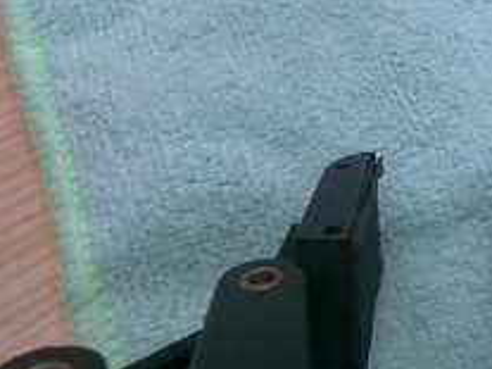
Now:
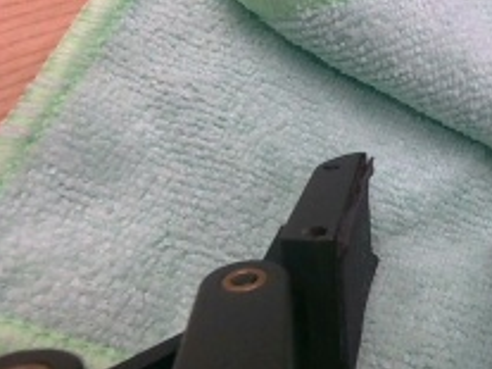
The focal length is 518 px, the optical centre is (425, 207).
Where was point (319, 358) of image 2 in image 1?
on the gripper
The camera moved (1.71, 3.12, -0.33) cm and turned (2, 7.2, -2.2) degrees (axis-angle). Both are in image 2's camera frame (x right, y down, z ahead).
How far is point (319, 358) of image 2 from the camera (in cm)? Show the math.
In image 1: it moves with the camera, so can't triangulate
Depth ≈ 7.5 cm
